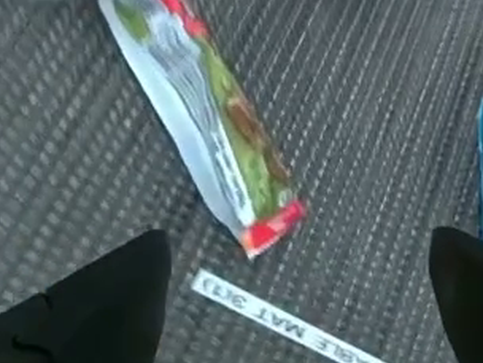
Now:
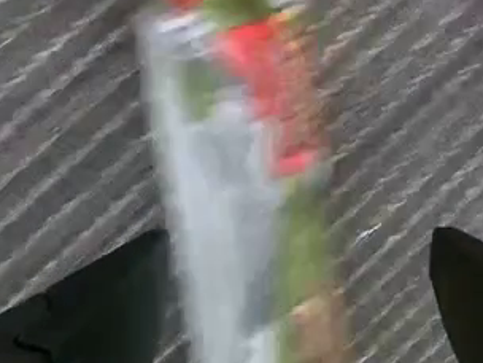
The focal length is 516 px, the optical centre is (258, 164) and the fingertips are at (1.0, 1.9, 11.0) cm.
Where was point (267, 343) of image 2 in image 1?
[220, 131]
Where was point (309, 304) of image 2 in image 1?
[232, 99]
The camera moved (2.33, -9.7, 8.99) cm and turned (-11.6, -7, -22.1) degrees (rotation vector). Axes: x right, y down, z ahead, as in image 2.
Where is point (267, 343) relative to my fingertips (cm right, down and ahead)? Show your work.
In image 1: (220, 131)
Lens distortion: small
Corrected for the turn = (220, 131) rotated by (11.6, 7, 22.1) degrees = (318, 26)
Shift in y = 26 - 343 = -317 px
Pixels from centre = 26 - 164 = -138 px
Depth = (focal length · move down - pixels from centre · move ahead) / shift = (516 · (-9.7) - (-138) · 8.99) / (-317) = (-5005.2 - (-1240.62)) / (-317) = -3764.58 / (-317) = 11.9 cm
Right of the camera = (x - centre x) · depth / focal length = (267 - 258) · 11.9 / 516 = 0.2 cm
Down from the camera = (y - centre y) · depth / focal length = (343 - 164) · 11.9 / 516 = 4.1 cm
From the fingertips = (right, down, depth) - fingertips = (0.2, 4.1, 11.9) - (1.0, 1.9, 11.0) = (-0.8, 2.2, 0.9) cm
Would closing now pinch that exact spot? no
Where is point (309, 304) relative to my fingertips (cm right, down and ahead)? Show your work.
In image 1: (232, 99)
Lens distortion: small
Corrected for the turn = (232, 99) rotated by (11.6, 7, 22.1) degrees = (343, -2)
Shift in y = -2 - 304 = -306 px
Pixels from centre = -2 - 164 = -166 px
Depth = (focal length · move down - pixels from centre · move ahead) / shift = (516 · (-9.7) - (-166) · 8.99) / (-306) = (-5005.2 - (-1492.34)) / (-306) = -3512.86 / (-306) = 11.5 cm
Right of the camera = (x - centre x) · depth / focal length = (309 - 258) · 11.5 / 516 = 1.1 cm
Down from the camera = (y - centre y) · depth / focal length = (304 - 164) · 11.5 / 516 = 3.1 cm
From the fingertips = (right, down, depth) - fingertips = (1.1, 3.1, 11.5) - (1.0, 1.9, 11.0) = (0.1, 1.2, 0.5) cm
Would closing now pinch that exact spot? maybe
